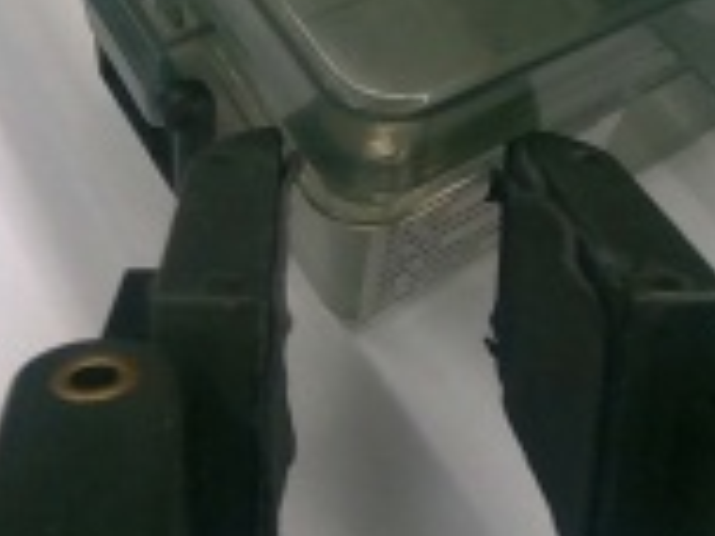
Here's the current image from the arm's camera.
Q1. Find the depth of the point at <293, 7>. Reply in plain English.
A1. 3 inches from the camera.

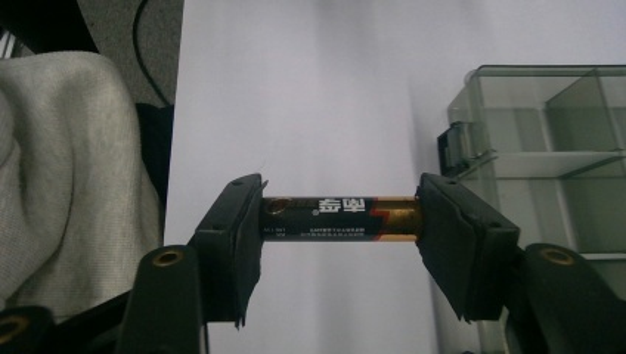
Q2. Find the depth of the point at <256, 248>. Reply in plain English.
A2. 3 inches from the camera.

